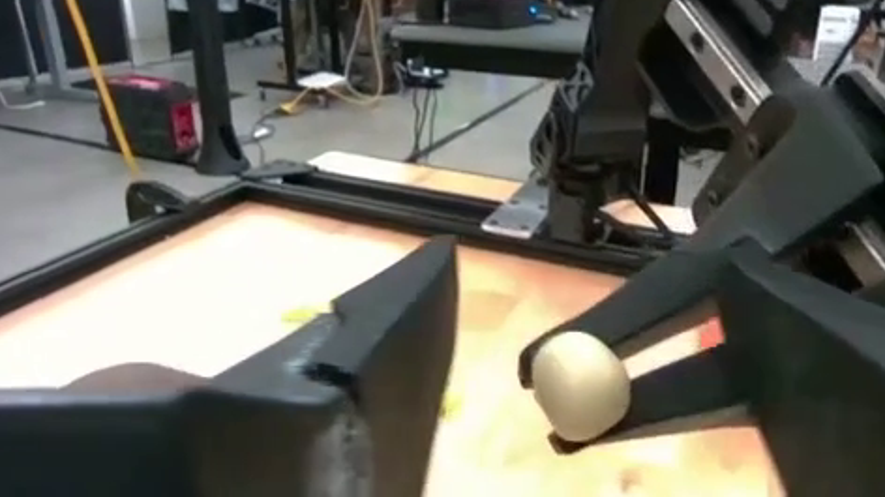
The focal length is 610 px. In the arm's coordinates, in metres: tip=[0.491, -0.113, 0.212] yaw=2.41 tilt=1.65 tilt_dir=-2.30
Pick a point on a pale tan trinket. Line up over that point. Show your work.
Pale tan trinket: at (576, 381)
Where the gripper would land: (576, 331)
Gap right in the image ≈ -0.001 m
Gap up in the image ≈ -0.010 m
Image right, in the arm's axes = (cos(yaw), sin(yaw)) = (cos(2.41), sin(2.41)) = (-0.744, 0.668)
Image up, in the arm's axes = (-sin(yaw), cos(yaw)) = (-0.668, -0.744)
Move = gap right × image right + gap up × image up = -0.001 × (-0.744, 0.668) + (-0.010) × (-0.668, -0.744) = (0.007, 0.007) m
New position = tip + move = (0.491, -0.113) + (0.007, 0.007) = (0.498, -0.106) m
Distance to move = √(0.007² + 0.007²) = 0.010 m
Lined up before the move (within 0.02 m)? 0.010 < 0.02, so yes
